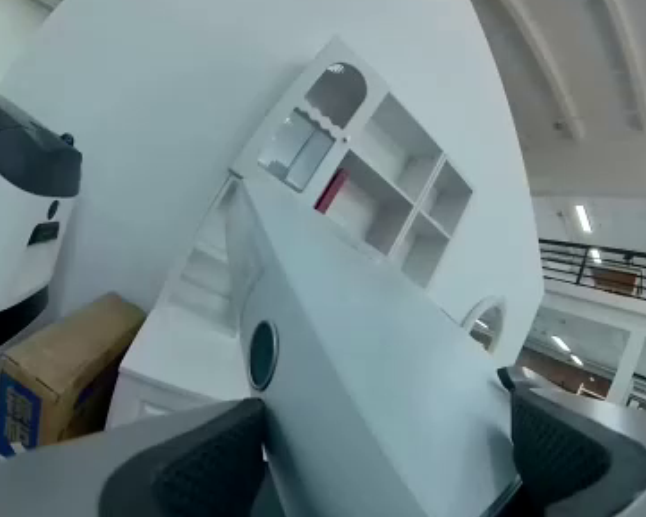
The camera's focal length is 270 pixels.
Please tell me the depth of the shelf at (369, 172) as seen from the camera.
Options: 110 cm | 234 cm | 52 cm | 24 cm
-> 110 cm
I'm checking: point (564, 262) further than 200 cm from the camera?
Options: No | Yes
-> Yes
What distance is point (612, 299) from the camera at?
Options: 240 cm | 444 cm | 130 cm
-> 240 cm
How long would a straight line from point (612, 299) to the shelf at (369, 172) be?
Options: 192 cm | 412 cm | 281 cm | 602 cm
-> 412 cm
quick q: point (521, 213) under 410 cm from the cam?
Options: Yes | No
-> Yes
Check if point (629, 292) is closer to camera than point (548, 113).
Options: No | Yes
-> Yes
